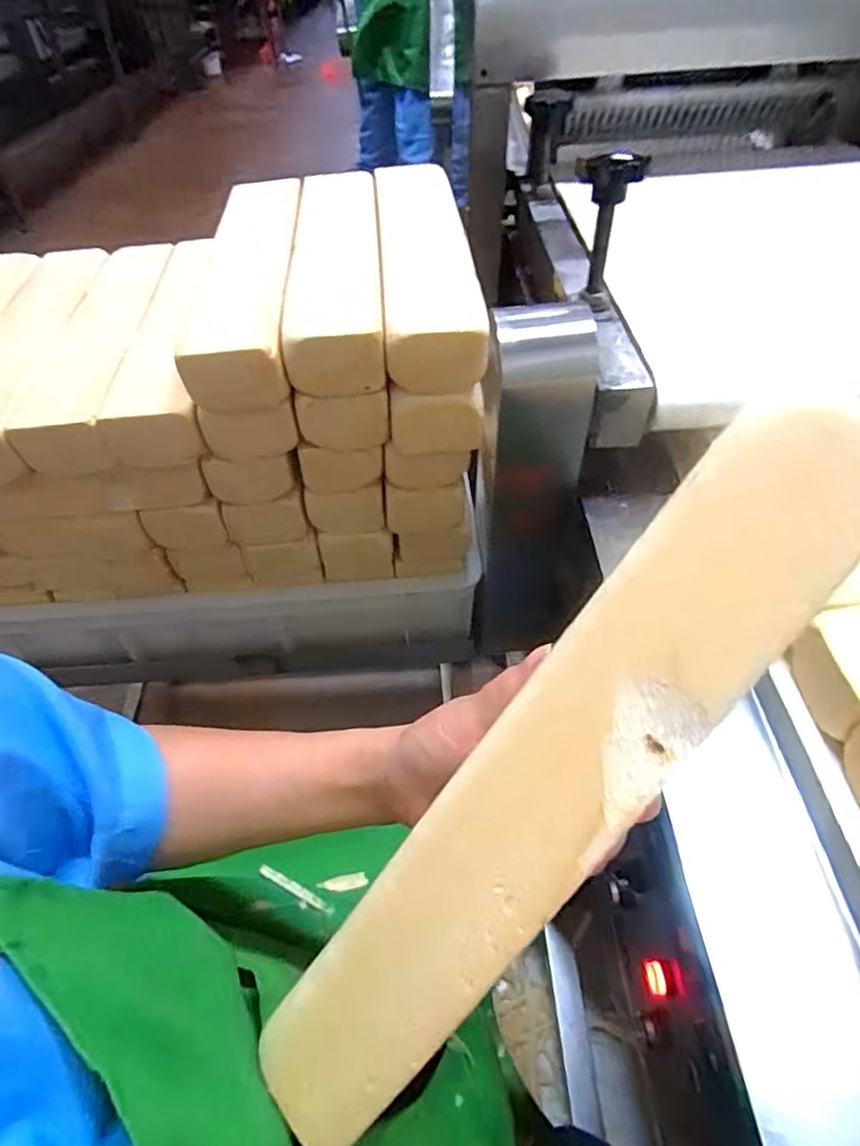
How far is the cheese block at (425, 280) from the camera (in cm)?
56.9
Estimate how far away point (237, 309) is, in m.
0.538
